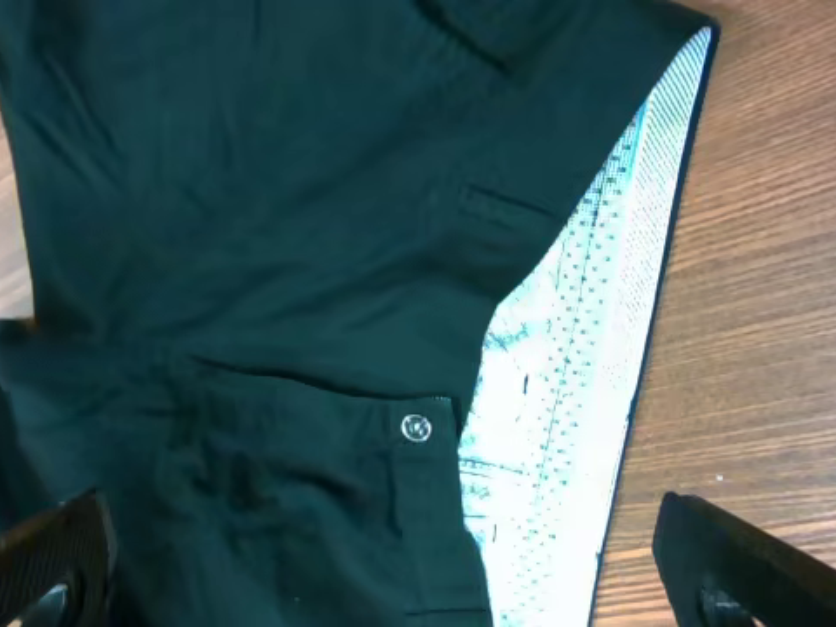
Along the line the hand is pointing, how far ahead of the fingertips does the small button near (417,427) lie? Around 174mm.
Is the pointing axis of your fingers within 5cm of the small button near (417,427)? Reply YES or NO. NO.
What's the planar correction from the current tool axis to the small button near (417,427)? Right: 9mm, then down: 108mm.
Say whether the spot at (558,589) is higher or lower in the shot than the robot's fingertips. Lower.
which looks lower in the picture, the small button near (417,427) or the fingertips The fingertips.
